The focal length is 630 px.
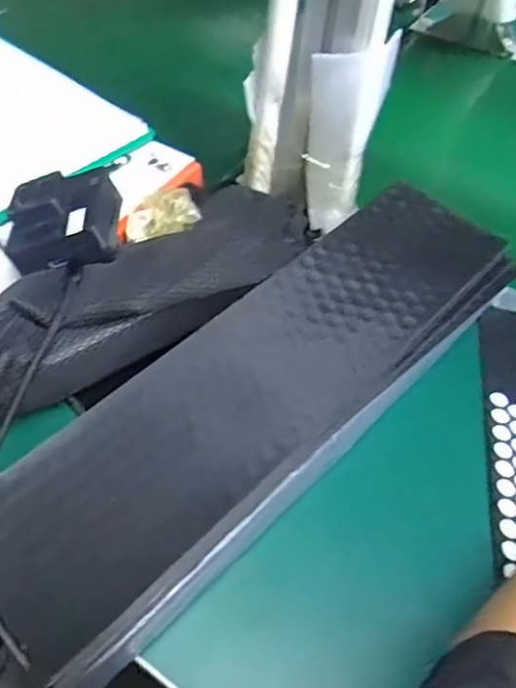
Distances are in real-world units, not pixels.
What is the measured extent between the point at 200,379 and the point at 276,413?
5.0cm

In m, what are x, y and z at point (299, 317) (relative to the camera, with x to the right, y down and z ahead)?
(0.028, -0.018, 0.425)

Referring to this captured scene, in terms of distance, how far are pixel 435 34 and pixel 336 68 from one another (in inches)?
20.34

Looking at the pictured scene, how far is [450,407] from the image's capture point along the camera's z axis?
446 millimetres

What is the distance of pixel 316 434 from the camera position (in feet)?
1.258

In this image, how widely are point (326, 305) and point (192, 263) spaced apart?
0.096 m

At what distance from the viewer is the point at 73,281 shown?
410 mm

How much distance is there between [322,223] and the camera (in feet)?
1.748

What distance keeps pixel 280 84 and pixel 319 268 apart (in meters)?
0.147

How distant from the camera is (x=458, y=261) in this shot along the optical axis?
0.468 m

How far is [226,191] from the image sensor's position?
529mm

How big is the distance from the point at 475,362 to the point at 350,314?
111 millimetres

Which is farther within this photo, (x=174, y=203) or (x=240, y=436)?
(x=174, y=203)

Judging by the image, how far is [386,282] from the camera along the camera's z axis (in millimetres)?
455

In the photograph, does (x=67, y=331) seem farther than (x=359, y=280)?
No

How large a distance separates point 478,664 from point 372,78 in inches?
14.25

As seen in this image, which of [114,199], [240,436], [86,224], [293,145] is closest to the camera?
[240,436]

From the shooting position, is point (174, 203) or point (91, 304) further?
point (174, 203)

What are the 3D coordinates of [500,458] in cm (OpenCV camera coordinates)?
(16.0, 7.5, 43.6)

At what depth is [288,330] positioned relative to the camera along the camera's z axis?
1.371 ft

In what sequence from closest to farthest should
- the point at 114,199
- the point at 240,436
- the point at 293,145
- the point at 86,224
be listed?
the point at 240,436
the point at 86,224
the point at 114,199
the point at 293,145

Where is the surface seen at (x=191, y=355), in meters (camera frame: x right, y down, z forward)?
(-0.041, 0.007, 0.388)

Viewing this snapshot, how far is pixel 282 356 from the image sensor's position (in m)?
0.404
